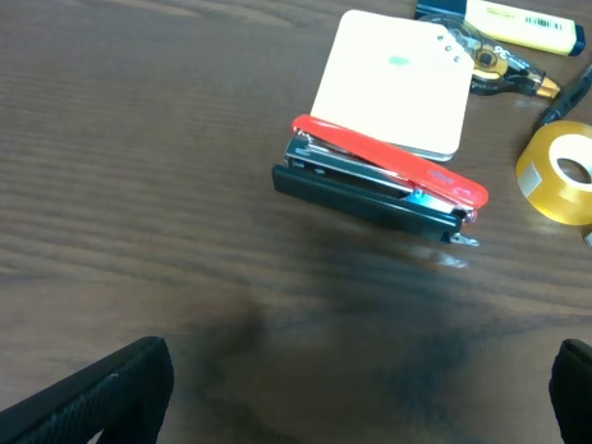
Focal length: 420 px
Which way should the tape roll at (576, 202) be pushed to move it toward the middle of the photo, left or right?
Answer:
Left.
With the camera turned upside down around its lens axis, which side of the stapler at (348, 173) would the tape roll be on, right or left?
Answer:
Left.
